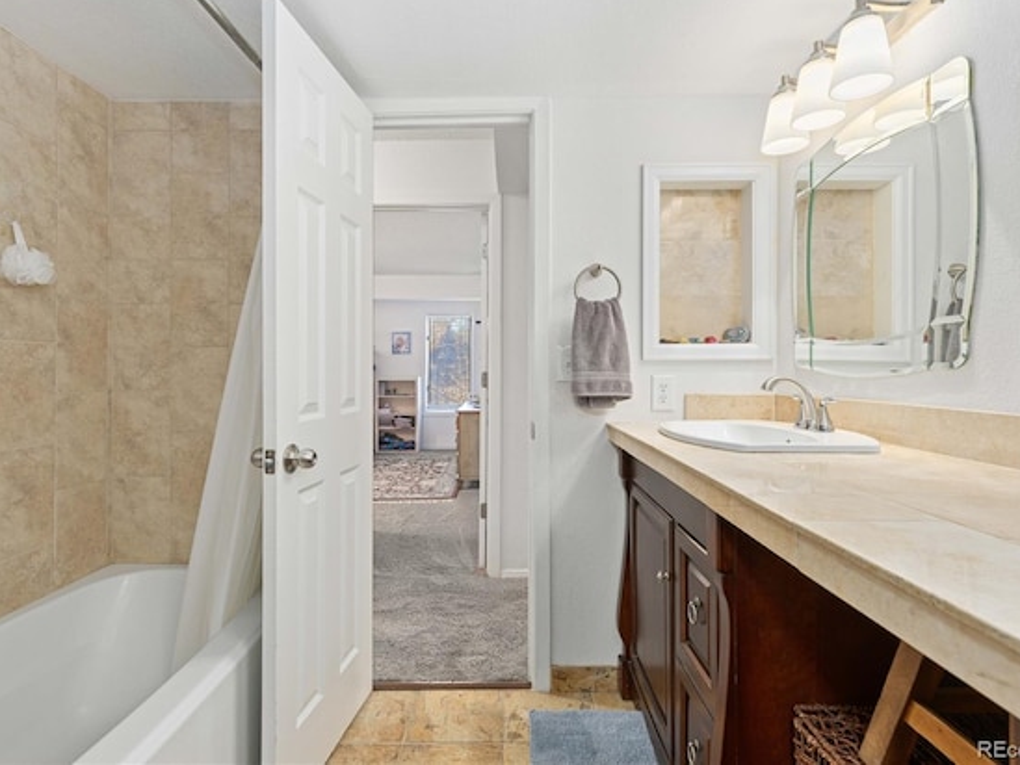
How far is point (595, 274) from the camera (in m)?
2.03
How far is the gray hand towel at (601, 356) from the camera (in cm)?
194.6
